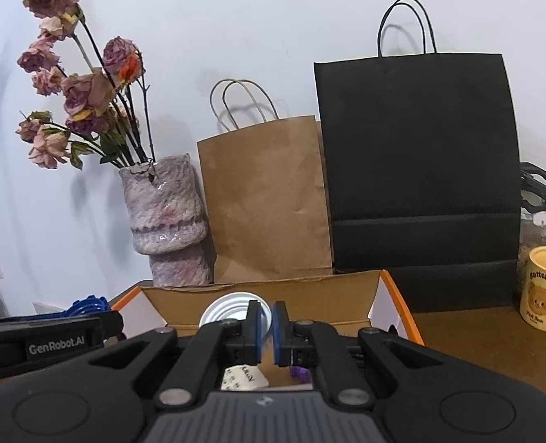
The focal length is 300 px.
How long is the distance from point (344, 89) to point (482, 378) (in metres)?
0.34

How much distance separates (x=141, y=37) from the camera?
500 millimetres

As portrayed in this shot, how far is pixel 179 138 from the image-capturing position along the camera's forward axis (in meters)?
0.54

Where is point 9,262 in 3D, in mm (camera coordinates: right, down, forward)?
(-1161, 161, 950)

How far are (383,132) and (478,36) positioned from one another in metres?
0.28

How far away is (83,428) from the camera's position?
3.7 cm

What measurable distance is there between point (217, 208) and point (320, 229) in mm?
173

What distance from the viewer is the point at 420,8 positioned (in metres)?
0.35

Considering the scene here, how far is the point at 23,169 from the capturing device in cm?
74.2

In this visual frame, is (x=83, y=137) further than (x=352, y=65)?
Yes

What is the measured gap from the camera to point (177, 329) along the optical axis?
39.4 cm

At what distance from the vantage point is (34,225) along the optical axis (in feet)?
2.58

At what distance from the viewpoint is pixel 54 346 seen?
112mm

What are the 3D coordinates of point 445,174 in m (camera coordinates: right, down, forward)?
(0.203, -0.057, 0.313)

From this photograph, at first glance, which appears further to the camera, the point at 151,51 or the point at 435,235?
the point at 151,51

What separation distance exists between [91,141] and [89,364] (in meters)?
0.53

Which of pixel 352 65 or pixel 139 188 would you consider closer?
pixel 352 65
